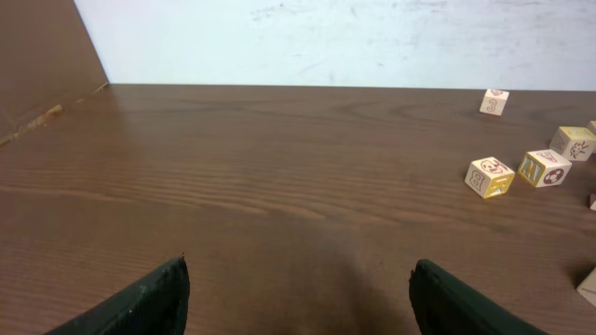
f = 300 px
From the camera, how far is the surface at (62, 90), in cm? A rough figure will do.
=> 55 cm
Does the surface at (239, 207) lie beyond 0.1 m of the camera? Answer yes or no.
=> yes
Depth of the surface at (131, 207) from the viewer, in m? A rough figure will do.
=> 0.34 m
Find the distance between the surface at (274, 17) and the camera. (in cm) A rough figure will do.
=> 53 cm
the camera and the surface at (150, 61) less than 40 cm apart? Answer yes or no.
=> no
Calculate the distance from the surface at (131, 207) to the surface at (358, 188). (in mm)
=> 258 mm
